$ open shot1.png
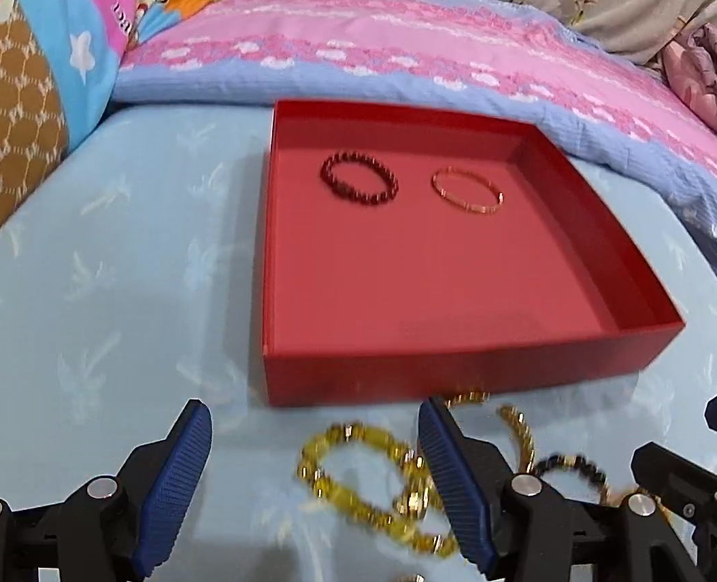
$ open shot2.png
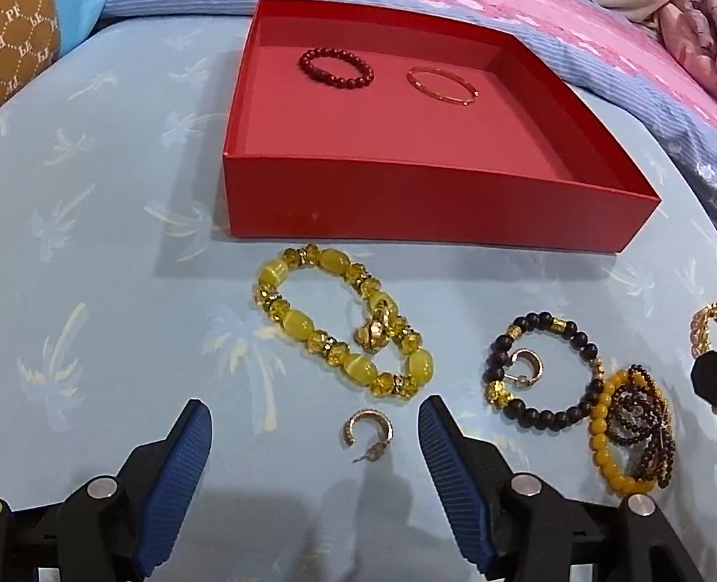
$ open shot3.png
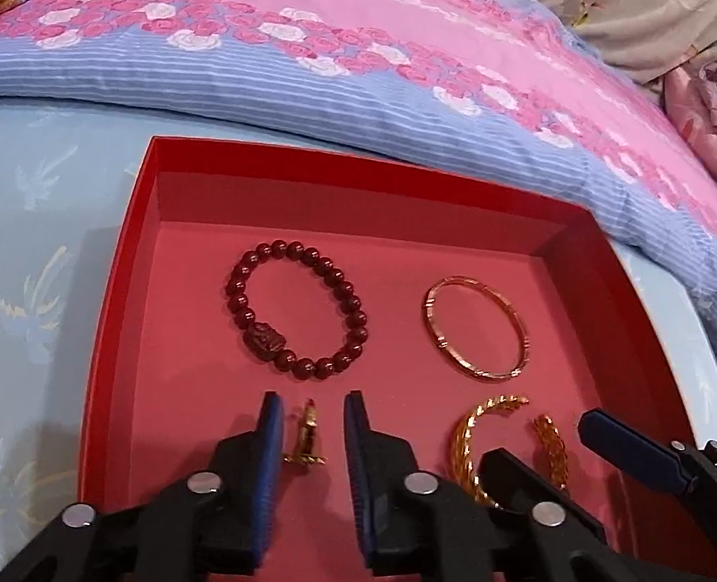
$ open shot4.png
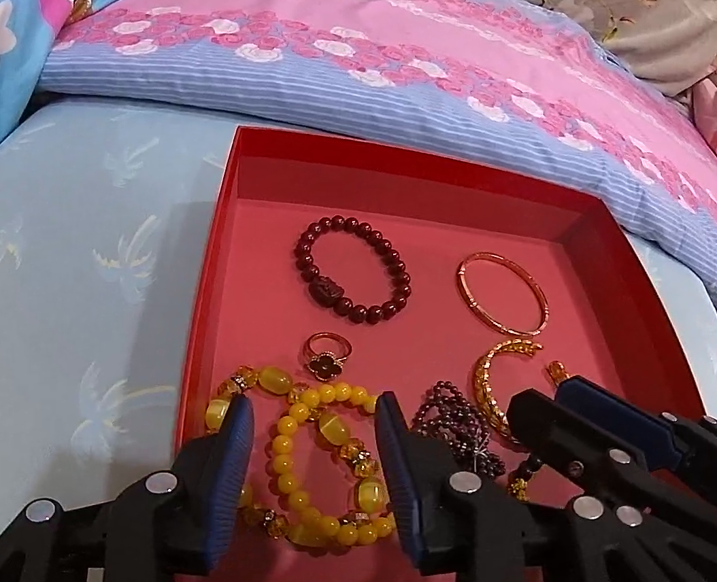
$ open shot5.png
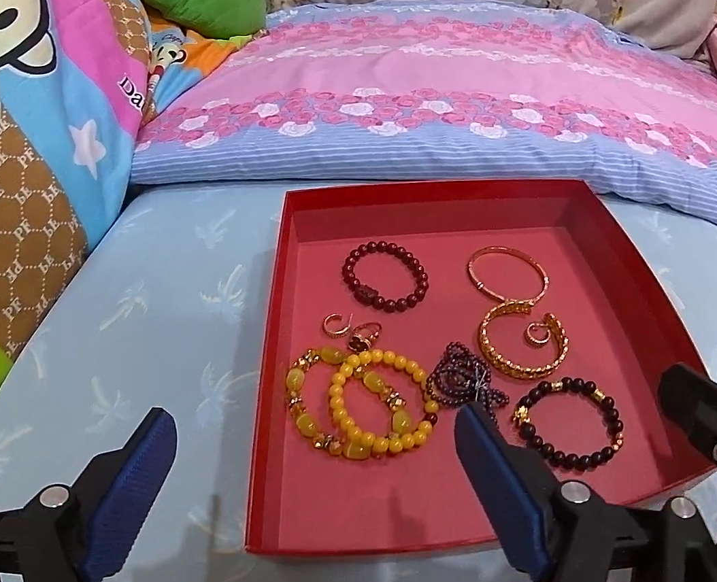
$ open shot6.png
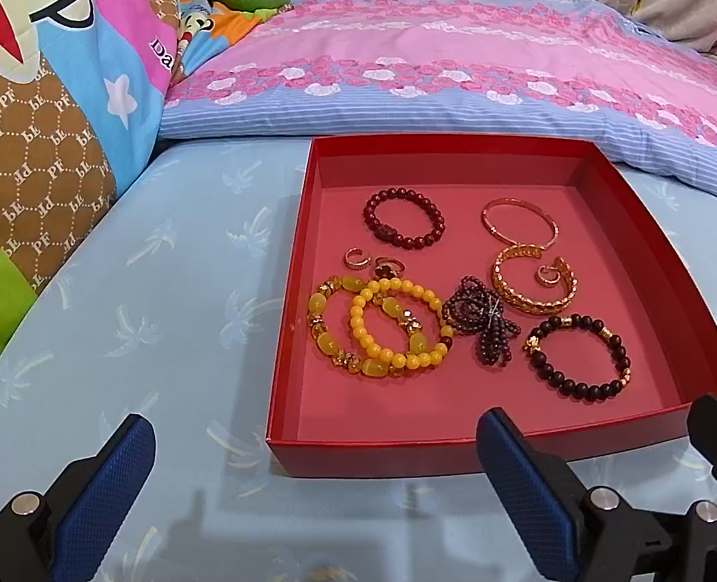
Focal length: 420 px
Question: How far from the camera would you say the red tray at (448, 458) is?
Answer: about 16.1 cm

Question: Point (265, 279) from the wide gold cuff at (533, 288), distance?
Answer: about 18.0 cm

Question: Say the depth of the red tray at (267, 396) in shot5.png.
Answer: about 19.1 cm

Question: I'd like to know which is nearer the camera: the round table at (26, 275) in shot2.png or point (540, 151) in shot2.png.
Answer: the round table at (26, 275) in shot2.png

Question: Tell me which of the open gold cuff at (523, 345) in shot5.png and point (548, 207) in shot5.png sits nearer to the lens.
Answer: the open gold cuff at (523, 345) in shot5.png

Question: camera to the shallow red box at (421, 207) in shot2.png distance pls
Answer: about 18.5 cm

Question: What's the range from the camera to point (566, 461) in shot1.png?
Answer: about 18.5 cm

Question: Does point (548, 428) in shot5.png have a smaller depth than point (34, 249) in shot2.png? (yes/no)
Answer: no

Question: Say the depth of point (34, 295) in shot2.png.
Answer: about 15.2 cm

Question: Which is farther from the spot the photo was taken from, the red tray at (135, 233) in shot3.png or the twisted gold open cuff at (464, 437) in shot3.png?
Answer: the twisted gold open cuff

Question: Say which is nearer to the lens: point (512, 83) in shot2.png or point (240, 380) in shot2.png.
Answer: point (240, 380) in shot2.png

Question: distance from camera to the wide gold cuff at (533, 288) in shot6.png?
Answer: about 26.0 cm

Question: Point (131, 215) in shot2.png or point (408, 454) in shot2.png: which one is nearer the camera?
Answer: point (408, 454) in shot2.png

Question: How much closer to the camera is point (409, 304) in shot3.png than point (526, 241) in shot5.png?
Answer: 12.0 cm

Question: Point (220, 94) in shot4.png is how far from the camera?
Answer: about 26.9 cm

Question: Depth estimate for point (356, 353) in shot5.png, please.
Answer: about 23.9 cm

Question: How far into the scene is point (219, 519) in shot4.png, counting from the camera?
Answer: about 7.1 cm

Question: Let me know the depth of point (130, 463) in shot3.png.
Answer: about 11.8 cm

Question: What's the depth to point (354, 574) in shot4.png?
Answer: about 12.8 cm

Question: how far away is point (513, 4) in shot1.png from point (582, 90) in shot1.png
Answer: about 58.5 cm

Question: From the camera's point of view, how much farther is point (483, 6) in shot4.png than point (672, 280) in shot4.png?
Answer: about 37.5 cm

